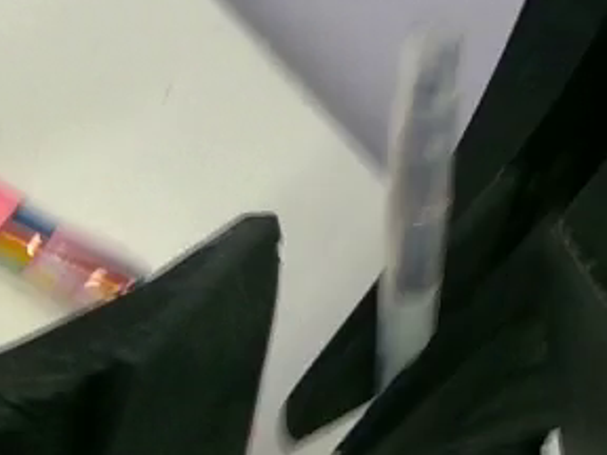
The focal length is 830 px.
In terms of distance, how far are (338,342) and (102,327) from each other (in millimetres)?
76

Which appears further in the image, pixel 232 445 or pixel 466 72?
pixel 466 72

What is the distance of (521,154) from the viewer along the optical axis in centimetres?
16.2

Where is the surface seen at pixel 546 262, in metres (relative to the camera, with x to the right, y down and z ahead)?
(0.042, 0.006, 0.141)

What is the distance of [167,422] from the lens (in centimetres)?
10.2

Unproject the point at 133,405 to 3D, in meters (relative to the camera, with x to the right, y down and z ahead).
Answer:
(-0.017, 0.018, 0.092)

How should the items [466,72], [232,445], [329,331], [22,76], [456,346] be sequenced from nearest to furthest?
[232,445], [456,346], [22,76], [329,331], [466,72]

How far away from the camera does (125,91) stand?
68.0 centimetres

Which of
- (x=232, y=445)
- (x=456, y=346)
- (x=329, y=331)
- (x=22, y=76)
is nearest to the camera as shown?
(x=232, y=445)

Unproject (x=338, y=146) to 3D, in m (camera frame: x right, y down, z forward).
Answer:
(0.034, -0.077, 0.786)

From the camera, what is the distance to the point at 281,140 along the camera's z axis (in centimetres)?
74.9

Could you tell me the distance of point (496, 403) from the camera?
169 mm

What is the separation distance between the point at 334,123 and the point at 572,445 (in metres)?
0.70

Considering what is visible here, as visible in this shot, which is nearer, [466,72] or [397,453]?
[397,453]

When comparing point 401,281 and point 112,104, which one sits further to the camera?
point 112,104

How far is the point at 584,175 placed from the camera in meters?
0.16

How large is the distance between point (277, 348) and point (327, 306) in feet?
0.21

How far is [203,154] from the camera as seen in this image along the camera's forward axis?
69.4 centimetres

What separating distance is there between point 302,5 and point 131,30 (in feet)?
0.55

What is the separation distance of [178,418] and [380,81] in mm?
714

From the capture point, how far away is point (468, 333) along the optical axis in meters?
0.16

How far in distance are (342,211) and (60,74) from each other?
0.850 ft

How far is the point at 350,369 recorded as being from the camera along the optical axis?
0.17 m
